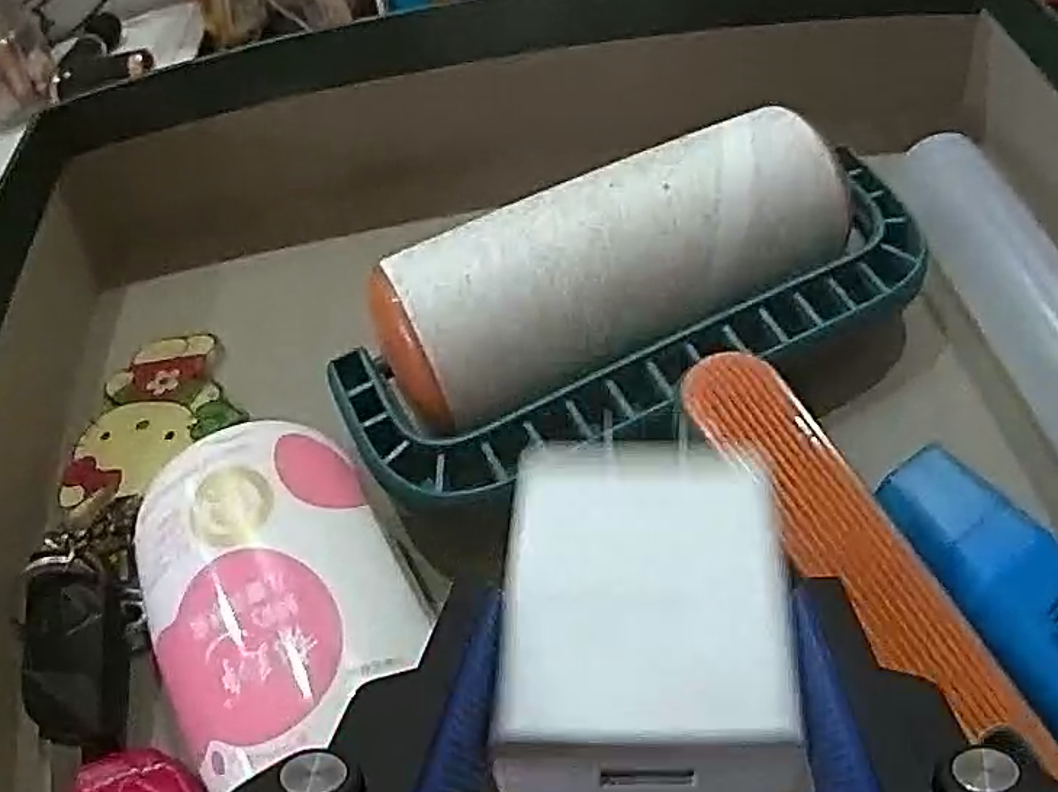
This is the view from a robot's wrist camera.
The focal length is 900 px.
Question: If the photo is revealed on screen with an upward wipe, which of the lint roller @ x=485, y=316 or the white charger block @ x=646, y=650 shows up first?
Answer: the white charger block

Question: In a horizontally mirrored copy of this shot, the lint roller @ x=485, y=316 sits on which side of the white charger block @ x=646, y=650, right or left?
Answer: right

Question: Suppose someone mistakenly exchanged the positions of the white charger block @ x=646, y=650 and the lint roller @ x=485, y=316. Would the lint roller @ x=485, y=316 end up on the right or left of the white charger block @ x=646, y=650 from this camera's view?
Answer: right

